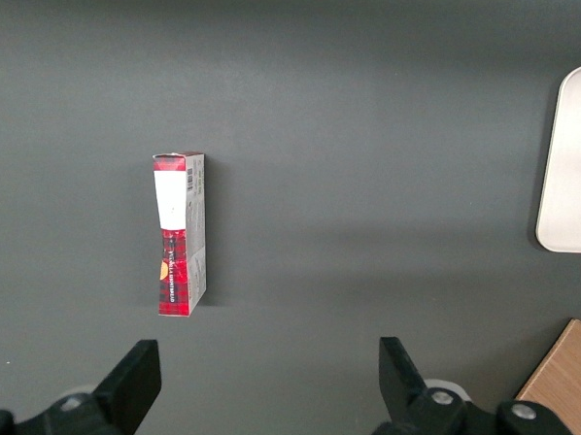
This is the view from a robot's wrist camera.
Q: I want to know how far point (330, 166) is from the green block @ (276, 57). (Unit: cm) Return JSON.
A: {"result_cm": null}
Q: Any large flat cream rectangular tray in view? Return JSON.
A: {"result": true}
